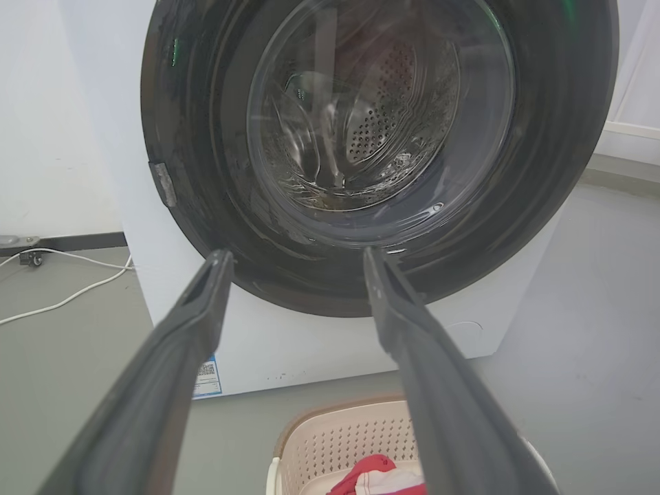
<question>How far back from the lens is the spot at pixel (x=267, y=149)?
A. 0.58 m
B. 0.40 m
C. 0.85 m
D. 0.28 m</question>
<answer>B.</answer>
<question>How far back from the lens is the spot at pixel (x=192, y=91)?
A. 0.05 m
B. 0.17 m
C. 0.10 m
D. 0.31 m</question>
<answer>D.</answer>
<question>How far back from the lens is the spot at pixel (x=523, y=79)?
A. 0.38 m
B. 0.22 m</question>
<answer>A.</answer>
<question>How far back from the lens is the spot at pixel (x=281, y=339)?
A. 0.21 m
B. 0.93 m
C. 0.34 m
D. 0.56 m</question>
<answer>D.</answer>
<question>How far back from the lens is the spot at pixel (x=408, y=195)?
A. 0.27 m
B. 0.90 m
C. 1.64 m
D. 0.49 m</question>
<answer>D.</answer>
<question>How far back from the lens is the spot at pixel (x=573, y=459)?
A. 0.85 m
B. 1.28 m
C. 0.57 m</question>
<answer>C.</answer>
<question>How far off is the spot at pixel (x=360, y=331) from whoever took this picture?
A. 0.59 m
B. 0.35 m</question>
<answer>A.</answer>
